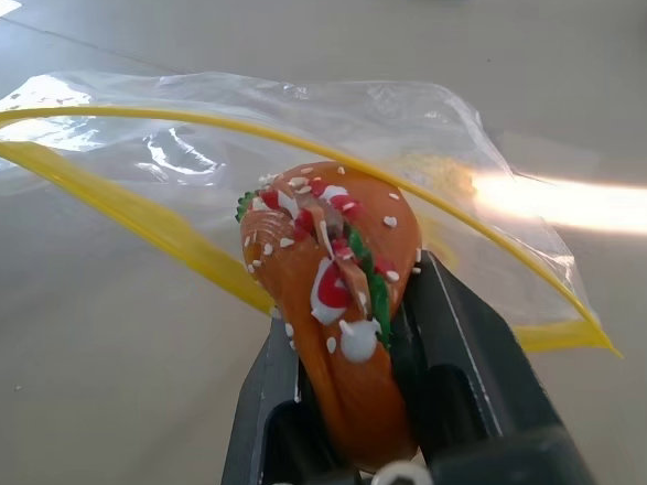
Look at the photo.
### Which lies at the greater depth: the point at column 239, row 411 or the point at column 356, row 184? Tell me briefly.
The point at column 356, row 184.

### How far is it from the point at column 356, row 184 over to the point at column 410, row 348? No need to be exact. Tell me briefly.
Just about 3 centimeters.

### Are the camera and the point at column 245, row 234 separated by more than 20 centimeters?
No

### depth from camera for the point at column 317, row 169
No need to be exact. Tell me briefly.
About 9 centimeters from the camera.

### How far does the camera sit from the point at column 341, row 270? No need to be exact. Tell me briefly.
Somewhere near 7 centimeters.

### What is the true 3D distance from the point at column 245, row 234 to the point at column 303, row 402? No need to be exact. Tell me briefly.
Roughly 4 centimeters.

